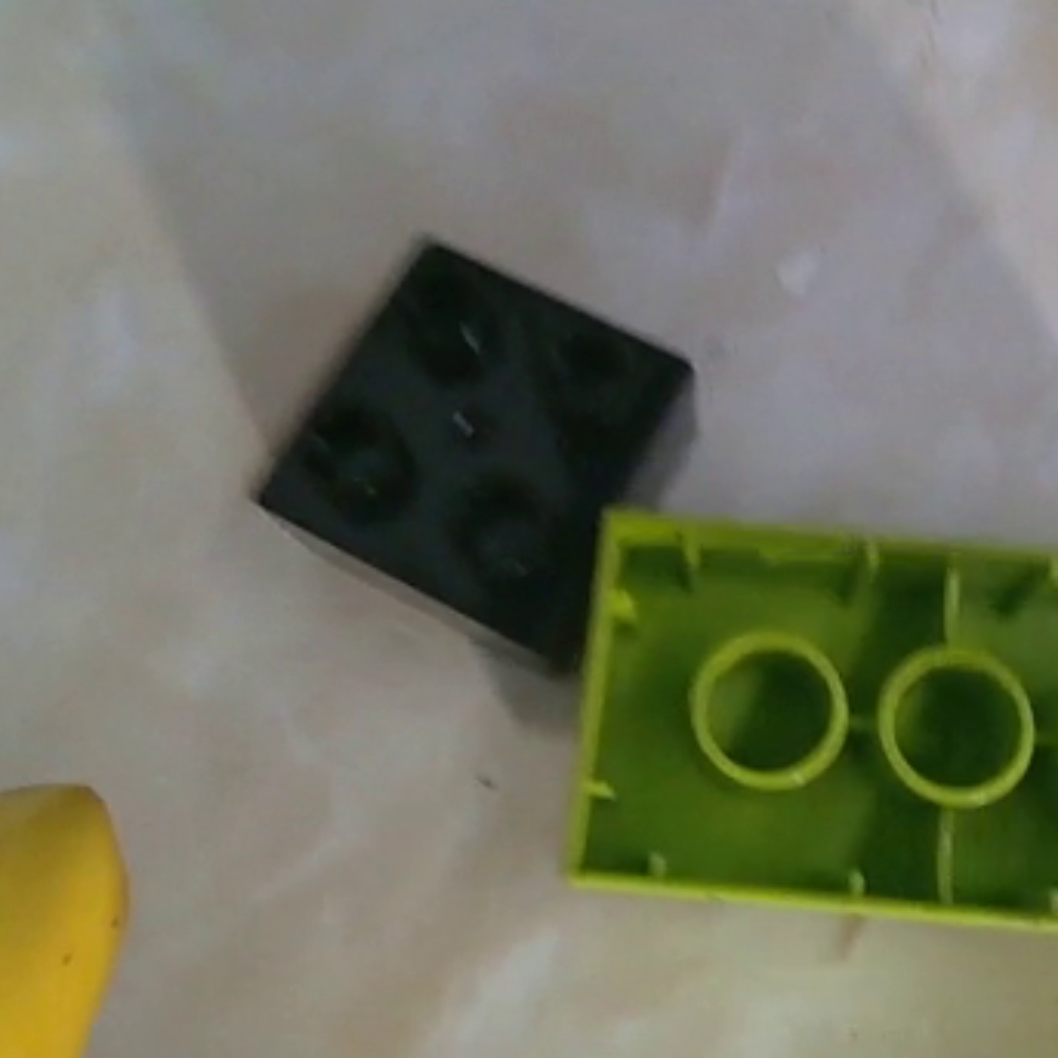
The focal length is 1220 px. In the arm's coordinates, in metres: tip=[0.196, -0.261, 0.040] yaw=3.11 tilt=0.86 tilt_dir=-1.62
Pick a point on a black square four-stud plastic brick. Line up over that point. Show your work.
Black square four-stud plastic brick: at (479, 448)
Going straight down, the gripper lands at: (719, 872)
Error right in the picture ≈ -0.023 m
Error up in the picture ≈ 0.036 m
Picture right, in the arm's axes = (cos(yaw), sin(yaw)) = (cos(3.11), sin(3.11)) = (-1.000, 0.032)
Picture up, in the arm's axes = (-sin(yaw), cos(yaw)) = (-0.032, -1.000)
Move = error right × picture right + error up × picture up = -0.023 × (-1.000, 0.032) + 0.036 × (-0.032, -1.000) = (0.022, -0.037) m
New position = tip + move = (0.196, -0.261) + (0.022, -0.037) = (0.218, -0.298) m
Distance to move = √(0.022² + (-0.037)²) = 0.043 m
Lined up already (within 0.02 m)? 0.043 ≥ 0.02, so no
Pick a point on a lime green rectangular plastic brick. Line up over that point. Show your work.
Lime green rectangular plastic brick: at (951, 732)
Going straight down, the gripper lands at: (719, 872)
Error right in the picture ≈ 0.021 m
Error up in the picture ≈ 0.012 m
Picture right, in the arm's axes = (cos(yaw), sin(yaw)) = (cos(3.11), sin(3.11)) = (-1.000, 0.032)
Picture up, in the arm's axes = (-sin(yaw), cos(yaw)) = (-0.032, -1.000)
Move = error right × picture right + error up × picture up = 0.021 × (-1.000, 0.032) + 0.012 × (-0.032, -1.000) = (-0.021, -0.011) m
New position = tip + move = (0.196, -0.261) + (-0.021, -0.011) = (0.175, -0.272) m
Distance to move = √((-0.021)² + (-0.011)²) = 0.024 m
Lined up already (within 0.02 m)? 0.024 ≥ 0.02, so no
